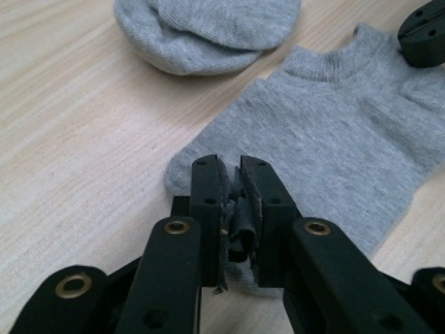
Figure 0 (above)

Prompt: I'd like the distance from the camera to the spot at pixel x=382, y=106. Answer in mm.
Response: 139

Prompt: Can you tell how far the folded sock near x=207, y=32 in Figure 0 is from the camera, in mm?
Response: 139

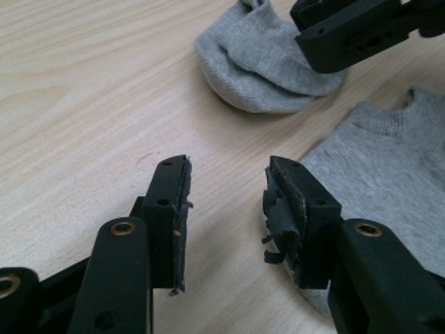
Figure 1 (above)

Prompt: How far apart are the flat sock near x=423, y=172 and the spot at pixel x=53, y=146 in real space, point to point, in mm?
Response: 181

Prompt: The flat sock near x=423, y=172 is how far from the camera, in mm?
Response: 157

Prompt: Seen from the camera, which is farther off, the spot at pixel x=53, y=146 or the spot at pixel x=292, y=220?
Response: spot at pixel x=53, y=146

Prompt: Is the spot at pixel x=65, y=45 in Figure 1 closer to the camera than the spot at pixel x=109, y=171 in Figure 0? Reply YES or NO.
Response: NO.

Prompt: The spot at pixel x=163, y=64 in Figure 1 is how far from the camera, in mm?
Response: 173

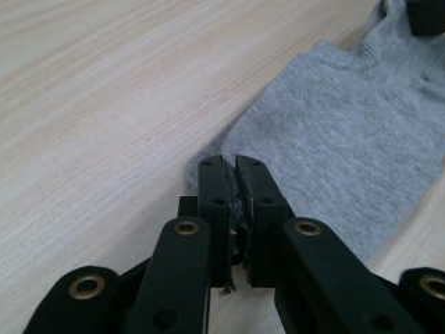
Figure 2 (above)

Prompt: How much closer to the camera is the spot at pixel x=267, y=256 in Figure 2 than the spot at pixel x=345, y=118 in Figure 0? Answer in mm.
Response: 57

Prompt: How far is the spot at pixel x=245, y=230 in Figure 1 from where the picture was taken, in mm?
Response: 132

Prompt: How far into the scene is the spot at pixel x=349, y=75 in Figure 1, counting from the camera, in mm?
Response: 193

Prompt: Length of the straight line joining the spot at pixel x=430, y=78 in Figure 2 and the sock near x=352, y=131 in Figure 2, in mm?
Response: 70

